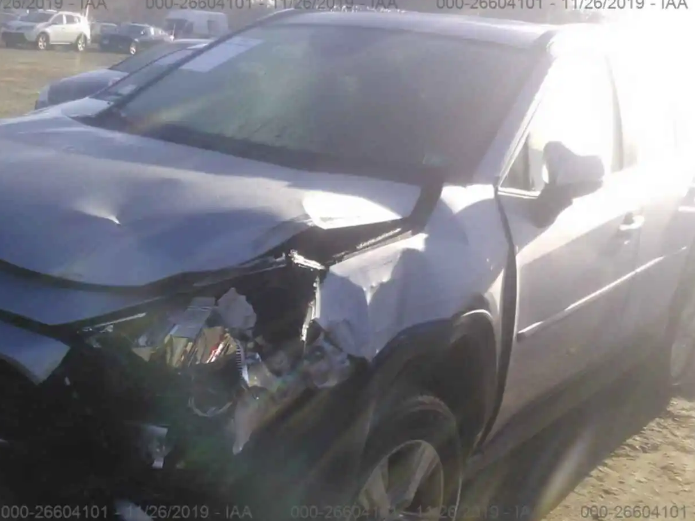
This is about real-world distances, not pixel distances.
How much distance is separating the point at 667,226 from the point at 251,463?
3.03 metres

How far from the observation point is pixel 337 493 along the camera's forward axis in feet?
8.13

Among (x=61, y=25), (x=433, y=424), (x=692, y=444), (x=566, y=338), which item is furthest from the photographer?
(x=61, y=25)

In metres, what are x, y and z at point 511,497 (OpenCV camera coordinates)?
(0.70, 1.01, 4.13)

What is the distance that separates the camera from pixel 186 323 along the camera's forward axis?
2.25m

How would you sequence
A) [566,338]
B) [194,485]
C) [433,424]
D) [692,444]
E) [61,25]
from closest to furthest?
[194,485]
[433,424]
[566,338]
[692,444]
[61,25]

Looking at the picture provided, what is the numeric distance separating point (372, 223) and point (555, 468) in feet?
7.18

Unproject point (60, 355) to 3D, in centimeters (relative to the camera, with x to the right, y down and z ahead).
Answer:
(-67, 22, 221)

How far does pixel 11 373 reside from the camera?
222 cm

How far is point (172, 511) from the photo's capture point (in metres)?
2.22

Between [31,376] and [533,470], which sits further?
[533,470]

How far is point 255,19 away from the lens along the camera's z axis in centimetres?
476

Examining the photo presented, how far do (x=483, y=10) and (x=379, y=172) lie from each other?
8.24 metres

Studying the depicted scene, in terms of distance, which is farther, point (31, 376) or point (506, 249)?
point (506, 249)

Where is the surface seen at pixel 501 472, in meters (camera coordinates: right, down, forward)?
(0.69, 0.94, 4.33)

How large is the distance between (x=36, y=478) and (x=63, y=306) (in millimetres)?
413

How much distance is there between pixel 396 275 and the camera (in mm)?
2694

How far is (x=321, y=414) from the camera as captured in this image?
2.41 meters

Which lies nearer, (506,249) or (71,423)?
(71,423)

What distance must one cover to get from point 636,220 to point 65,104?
2.57m

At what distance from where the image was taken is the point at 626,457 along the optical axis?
15.4 feet

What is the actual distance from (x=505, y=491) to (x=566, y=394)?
1.65ft

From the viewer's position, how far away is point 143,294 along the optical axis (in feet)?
7.59
